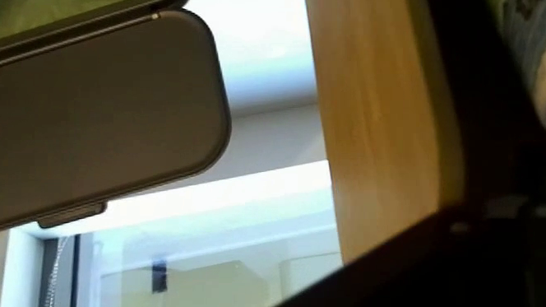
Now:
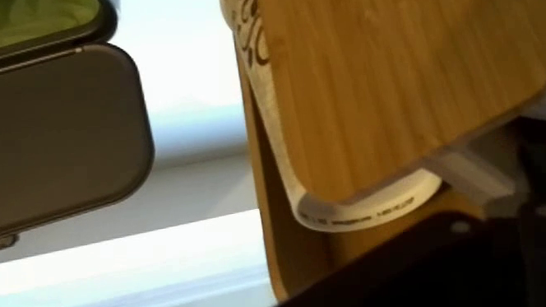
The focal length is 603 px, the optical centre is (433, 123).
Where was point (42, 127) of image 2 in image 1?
[123, 95]
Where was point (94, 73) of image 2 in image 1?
[170, 40]
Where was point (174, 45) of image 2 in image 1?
out of view
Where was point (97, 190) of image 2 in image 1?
[176, 161]
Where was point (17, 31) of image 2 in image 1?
out of view
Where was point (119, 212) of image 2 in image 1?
hidden
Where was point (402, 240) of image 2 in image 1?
on the gripper
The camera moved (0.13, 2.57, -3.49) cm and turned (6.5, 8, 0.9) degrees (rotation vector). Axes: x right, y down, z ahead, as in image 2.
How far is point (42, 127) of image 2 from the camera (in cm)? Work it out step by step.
In image 1: (123, 95)
Lens distortion: small
With the camera's turn undone = (123, 95) rotated by (-6.5, -8, -0.9) degrees = (7, 170)
Parallax in y = 170 - 127 = 43 px
Pixels from centre = 170 - 123 = 47 px
Depth = (focal length × move down - pixels from centre × move ahead) / parallax = (603 × 2.57 - 47 × (-3.49)) / 43 = (1549.71 - (-164.03)) / 43 = 1713.74 / 43 = 39.9 cm
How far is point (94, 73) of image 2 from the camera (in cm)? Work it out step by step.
In image 1: (170, 40)
Lens distortion: small
With the camera's turn undone = (170, 40) rotated by (-6.5, -8, -0.9) degrees = (65, 110)
Parallax in y = 110 - 73 = 37 px
Pixels from centre = 110 - 123 = -13 px
Depth = (focal length × move down - pixels from centre × move ahead) / parallax = (603 × 2.57 - (-13) × (-3.49)) / 37 = (1549.71 - 45.37) / 37 = 1504.34 / 37 = 40.7 cm
